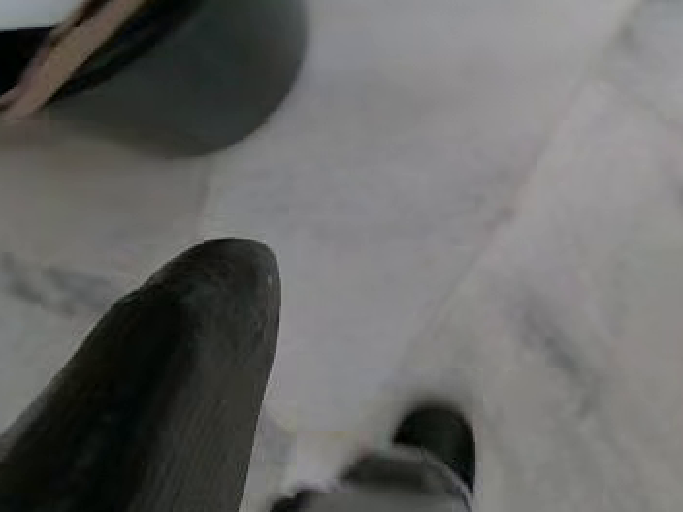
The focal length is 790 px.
depth check: the surface at [594, 169] vs the surface at [212, 289], which is farther
surface at [594, 169]
Find the depth of the surface at [447, 303]. Report lengths in cm.
66.6
Is the surface at [540, 55] more than 40cm from where the picture was taken?
Yes
What distance separates the surface at [513, 448] from the camera in cm?
65.3
Can you see whether the surface at [462, 367] or the surface at [255, 365] is farther from the camera?
surface at [462, 367]
